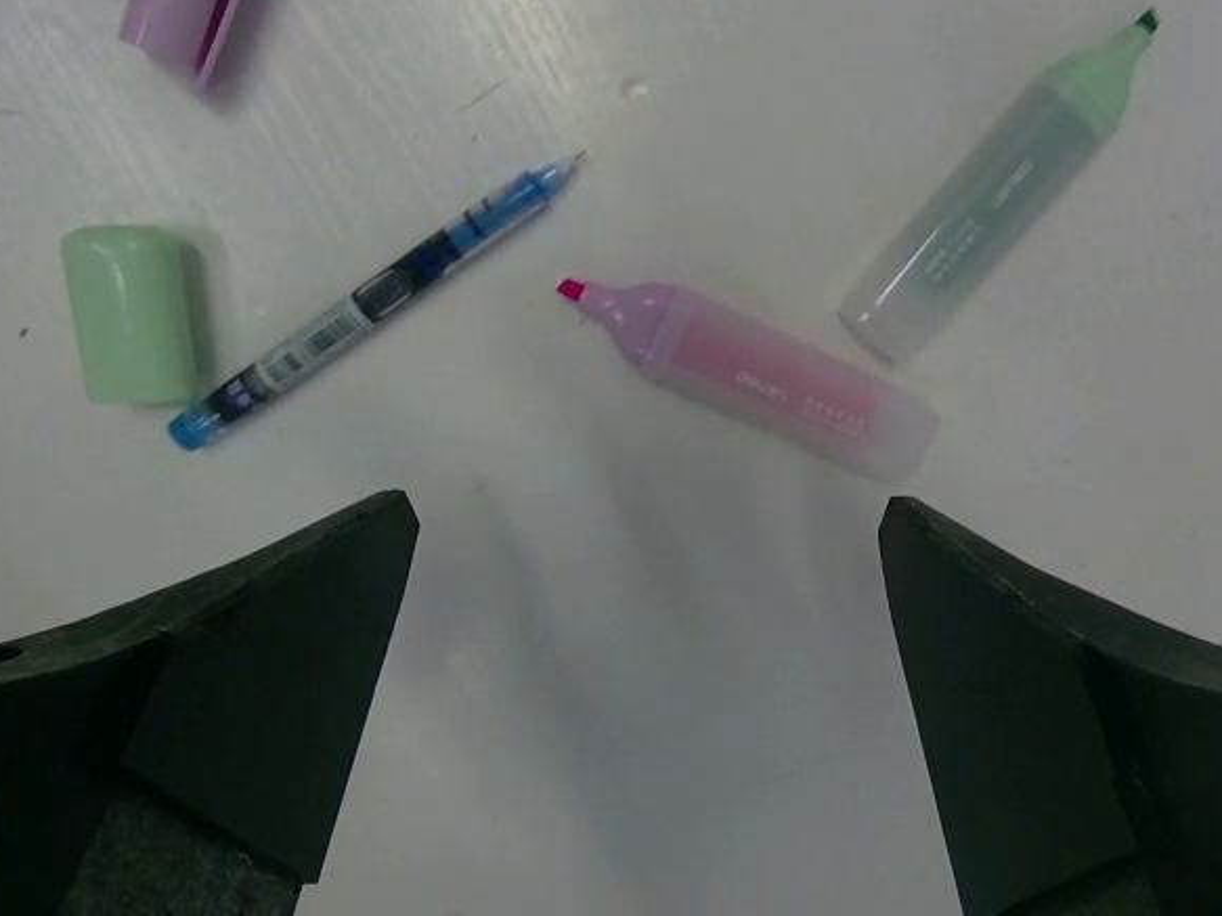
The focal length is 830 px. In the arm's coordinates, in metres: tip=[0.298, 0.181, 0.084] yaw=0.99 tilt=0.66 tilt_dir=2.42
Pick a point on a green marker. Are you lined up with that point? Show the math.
Green marker: at (1059, 124)
Where the gripper would land, going straight down: (625, 421)
Error right in the image ≈ 0.106 m
Error up in the image ≈ 0.074 m
Image right, in the arm's axes = (cos(yaw), sin(yaw)) = (cos(0.99), sin(0.99)) = (0.549, 0.836)
Image up, in the arm's axes = (-sin(yaw), cos(yaw)) = (-0.836, 0.549)
Move = error right * image right + error up * image up = 0.106 * (0.549, 0.836) + 0.074 * (-0.836, 0.549) = (-0.004, 0.129) m
Goal = tip + move = (0.298, 0.181) + (-0.004, 0.129) = (0.294, 0.310) m
Distance to move = sqrt((-0.004)^2 + 0.129^2) = 0.129 m
Lined up (within 0.02 m)? 0.129 >= 0.02, so no
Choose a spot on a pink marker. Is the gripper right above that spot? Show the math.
Pink marker: at (686, 340)
Where the gripper would land, going straight down: (625, 421)
Error right in the image ≈ 0.015 m
Error up in the image ≈ 0.022 m
Image right, in the arm's axes = (cos(yaw), sin(yaw)) = (cos(0.99), sin(0.99)) = (0.549, 0.836)
Image up, in the arm's axes = (-sin(yaw), cos(yaw)) = (-0.836, 0.549)
Move = error right * image right + error up * image up = 0.015 * (0.549, 0.836) + 0.022 * (-0.836, 0.549) = (-0.010, 0.025) m
Goal = tip + move = (0.298, 0.181) + (-0.010, 0.025) = (0.288, 0.206) m
Distance to move = sqrt((-0.010)^2 + 0.025^2) = 0.027 m
Lined up (within 0.02 m)? 0.027 >= 0.02, so no
